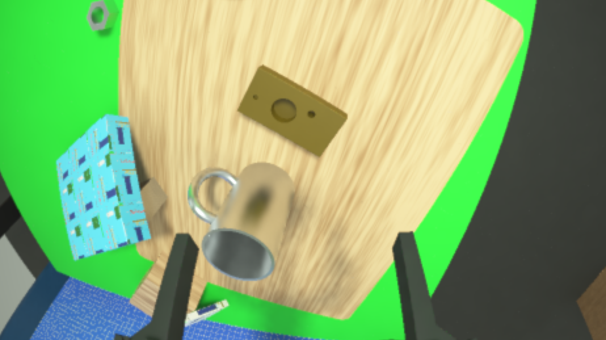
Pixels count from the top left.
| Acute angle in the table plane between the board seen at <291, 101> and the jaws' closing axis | 31° |
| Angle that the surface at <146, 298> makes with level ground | 0° |
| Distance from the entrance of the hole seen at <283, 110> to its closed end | 0.4in |
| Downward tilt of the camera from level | 58° |
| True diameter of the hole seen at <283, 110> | 0.9in |
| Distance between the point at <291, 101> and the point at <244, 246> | 5.9in |
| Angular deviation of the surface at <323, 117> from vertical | 90° |
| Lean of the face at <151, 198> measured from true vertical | 0° |
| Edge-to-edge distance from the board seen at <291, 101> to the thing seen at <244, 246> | 1.6in |
